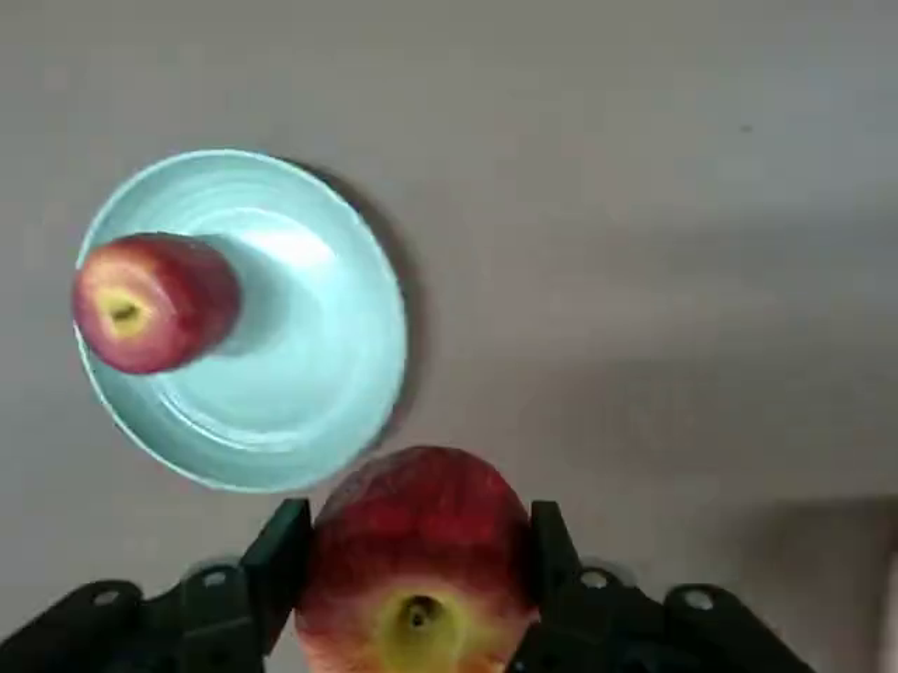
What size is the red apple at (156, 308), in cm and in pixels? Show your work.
True size ≈ 6.9 cm
Edges: (156, 233), (156, 370)
Size in pixels = 370 - 233 = 137 px
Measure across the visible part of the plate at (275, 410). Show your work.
True size ≈ 19.7 cm
Edges: (241, 152), (241, 490)
Size in pixels = 490 - 152 = 338 px
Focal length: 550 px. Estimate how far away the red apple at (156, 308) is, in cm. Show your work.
Distance = focal length * true size / size in pixels = 550 * 6.9 / 137 = 27.7 cm
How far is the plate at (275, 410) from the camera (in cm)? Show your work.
Distance = focal length * true size / size in pixels = 550 * 19.7 / 338 = 32.1 cm
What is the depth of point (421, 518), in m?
0.134
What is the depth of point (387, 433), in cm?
33.1
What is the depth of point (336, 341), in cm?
31.5
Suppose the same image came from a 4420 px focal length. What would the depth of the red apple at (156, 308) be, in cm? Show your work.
Distance = focal length * true size / size in pixels = 4420 * 6.9 / 137 = 222.6 cm
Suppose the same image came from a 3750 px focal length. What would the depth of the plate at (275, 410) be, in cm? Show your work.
Distance = focal length * true size / size in pixels = 3750 * 19.7 / 338 = 218.6 cm
